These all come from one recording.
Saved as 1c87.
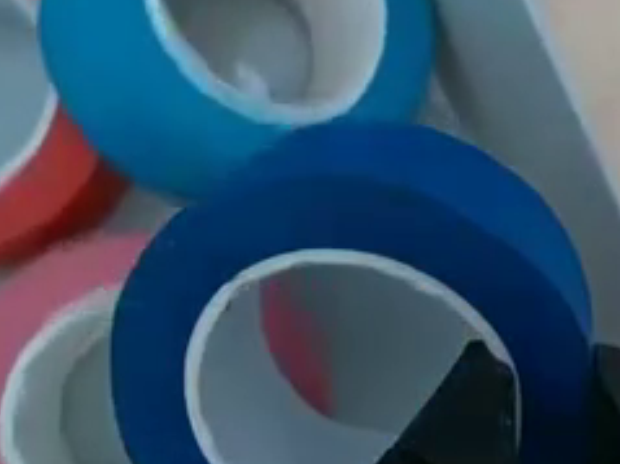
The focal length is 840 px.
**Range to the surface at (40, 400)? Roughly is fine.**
~16 cm

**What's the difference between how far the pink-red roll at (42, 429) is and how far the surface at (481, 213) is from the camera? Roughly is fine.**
~6 cm

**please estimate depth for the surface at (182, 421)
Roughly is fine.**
~11 cm

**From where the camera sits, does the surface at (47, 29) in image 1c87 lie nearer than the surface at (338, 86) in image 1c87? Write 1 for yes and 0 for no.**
1

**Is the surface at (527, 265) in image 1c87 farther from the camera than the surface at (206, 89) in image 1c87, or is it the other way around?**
the surface at (206, 89) in image 1c87

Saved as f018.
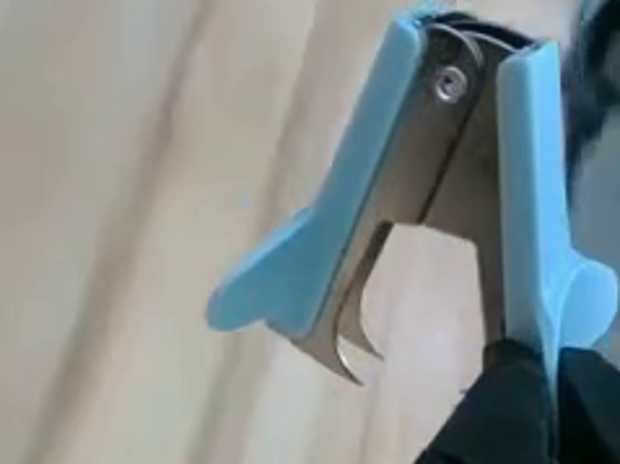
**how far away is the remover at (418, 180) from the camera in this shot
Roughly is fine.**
~12 cm

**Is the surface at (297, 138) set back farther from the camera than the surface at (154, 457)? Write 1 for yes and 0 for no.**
1

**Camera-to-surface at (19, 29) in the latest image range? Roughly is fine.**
~27 cm

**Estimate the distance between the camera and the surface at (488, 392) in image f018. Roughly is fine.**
~9 cm

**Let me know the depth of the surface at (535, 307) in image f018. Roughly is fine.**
~10 cm

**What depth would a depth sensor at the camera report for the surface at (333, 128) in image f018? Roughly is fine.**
~35 cm

